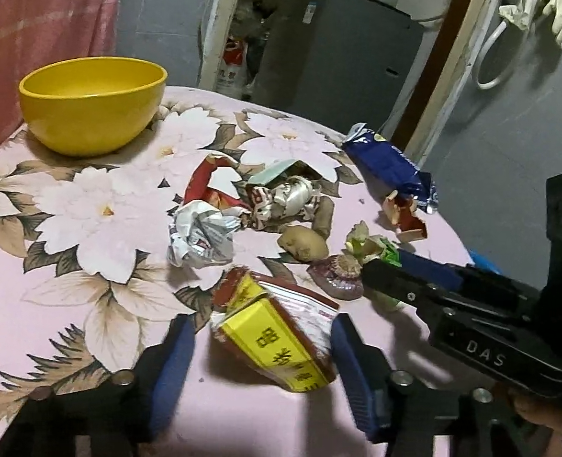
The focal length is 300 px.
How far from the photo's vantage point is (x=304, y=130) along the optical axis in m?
0.309

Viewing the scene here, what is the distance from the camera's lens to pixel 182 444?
0.086 m

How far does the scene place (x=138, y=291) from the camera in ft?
0.425

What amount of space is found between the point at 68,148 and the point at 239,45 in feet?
4.817

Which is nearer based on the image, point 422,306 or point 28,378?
point 28,378

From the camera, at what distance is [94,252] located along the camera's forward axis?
138 mm

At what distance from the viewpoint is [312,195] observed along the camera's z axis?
223mm

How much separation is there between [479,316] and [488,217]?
850mm

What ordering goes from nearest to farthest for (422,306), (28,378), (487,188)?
1. (28,378)
2. (422,306)
3. (487,188)

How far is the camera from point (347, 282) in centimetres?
17.7

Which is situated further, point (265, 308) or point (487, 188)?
point (487, 188)

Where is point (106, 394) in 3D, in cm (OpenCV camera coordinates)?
(-4.8, 4.6, 6.1)

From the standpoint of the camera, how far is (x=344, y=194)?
0.871 ft

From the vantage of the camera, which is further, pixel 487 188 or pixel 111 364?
pixel 487 188

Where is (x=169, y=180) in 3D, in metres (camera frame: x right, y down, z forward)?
(-0.087, -0.038, 0.216)

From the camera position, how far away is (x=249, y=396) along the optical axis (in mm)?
110

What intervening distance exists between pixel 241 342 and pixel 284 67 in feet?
4.123

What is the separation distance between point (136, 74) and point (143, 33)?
38.9cm

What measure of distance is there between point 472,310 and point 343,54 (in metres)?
1.113

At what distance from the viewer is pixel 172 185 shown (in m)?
0.214

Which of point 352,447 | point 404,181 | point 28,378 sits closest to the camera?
point 28,378

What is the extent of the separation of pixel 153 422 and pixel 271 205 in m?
0.164

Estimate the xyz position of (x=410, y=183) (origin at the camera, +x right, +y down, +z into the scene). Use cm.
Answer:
(11.6, -4.1, 24.5)
